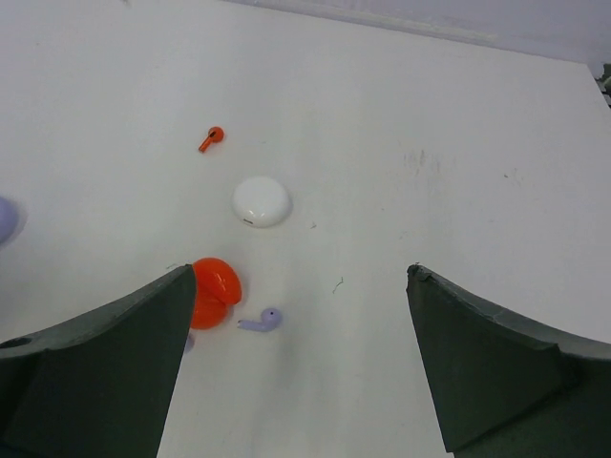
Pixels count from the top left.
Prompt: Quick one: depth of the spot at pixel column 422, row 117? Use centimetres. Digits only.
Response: 43.0

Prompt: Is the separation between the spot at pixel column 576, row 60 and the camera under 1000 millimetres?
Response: Yep

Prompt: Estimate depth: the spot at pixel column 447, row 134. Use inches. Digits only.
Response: 16.6

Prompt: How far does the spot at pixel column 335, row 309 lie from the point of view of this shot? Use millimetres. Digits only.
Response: 297

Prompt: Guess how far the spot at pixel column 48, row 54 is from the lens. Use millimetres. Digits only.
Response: 398

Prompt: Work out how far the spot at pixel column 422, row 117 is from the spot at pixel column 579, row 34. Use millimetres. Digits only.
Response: 289

